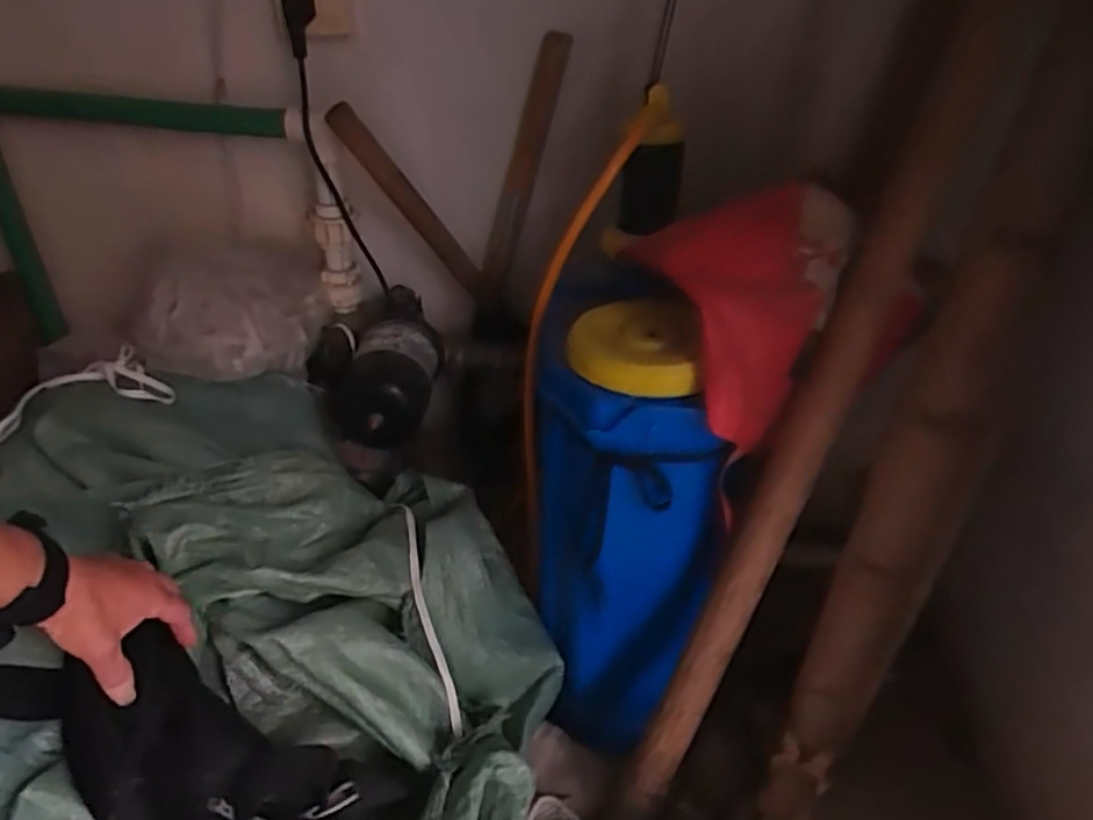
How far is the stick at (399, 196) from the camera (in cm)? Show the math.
Endpoints: (332, 107), (482, 294)
Real size ~ 27.9 cm
Size in pixels = sqrt((482 - 332)**2 + (294 - 107)**2) = 240 px
Focal length ~ 750 px
Depth = focal length * real size / size in pixels = 750 * 27.9 / 240 = 87.2 cm
